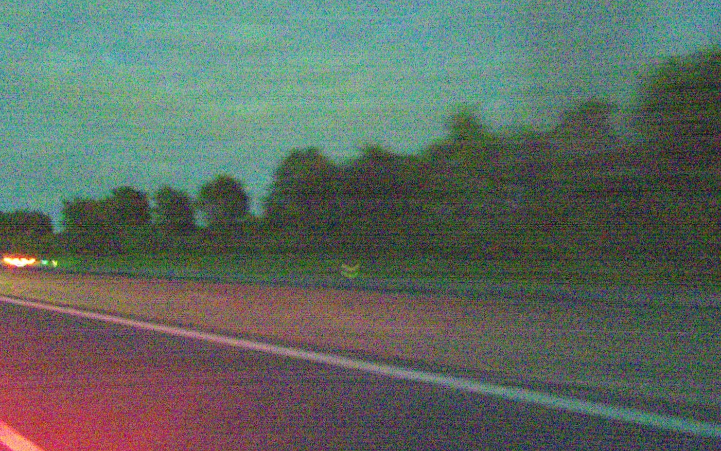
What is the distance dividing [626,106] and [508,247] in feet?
82.1

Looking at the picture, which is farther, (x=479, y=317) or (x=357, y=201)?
(x=357, y=201)

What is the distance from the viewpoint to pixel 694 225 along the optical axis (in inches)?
970

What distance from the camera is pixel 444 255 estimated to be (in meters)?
33.4

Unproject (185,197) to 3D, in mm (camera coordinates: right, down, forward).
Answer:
(-19669, -3130, 53255)

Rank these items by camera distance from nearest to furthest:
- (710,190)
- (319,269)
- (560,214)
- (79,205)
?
1. (710,190)
2. (560,214)
3. (319,269)
4. (79,205)

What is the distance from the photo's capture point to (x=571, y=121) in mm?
5954

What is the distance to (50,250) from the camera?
73.5 m

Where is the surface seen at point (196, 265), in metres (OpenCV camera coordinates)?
(-16.58, 3.93, 47.51)

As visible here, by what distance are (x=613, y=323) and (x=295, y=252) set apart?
120ft

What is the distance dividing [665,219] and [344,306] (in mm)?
23669

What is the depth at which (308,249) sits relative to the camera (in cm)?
4006

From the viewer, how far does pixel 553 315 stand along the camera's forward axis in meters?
5.42

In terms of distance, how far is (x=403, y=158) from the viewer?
112 ft

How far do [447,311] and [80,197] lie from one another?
76.1 metres

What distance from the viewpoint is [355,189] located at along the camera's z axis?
35.1 m

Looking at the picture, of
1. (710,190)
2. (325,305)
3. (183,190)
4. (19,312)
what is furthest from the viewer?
(183,190)

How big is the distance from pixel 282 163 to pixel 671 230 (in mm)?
29361

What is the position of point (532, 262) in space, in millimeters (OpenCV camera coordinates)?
(9953, 2104, 29248)

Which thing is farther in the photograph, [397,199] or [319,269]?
[319,269]

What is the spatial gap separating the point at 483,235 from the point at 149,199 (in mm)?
38193

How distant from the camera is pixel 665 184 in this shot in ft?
87.6

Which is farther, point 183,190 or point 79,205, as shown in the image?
point 79,205
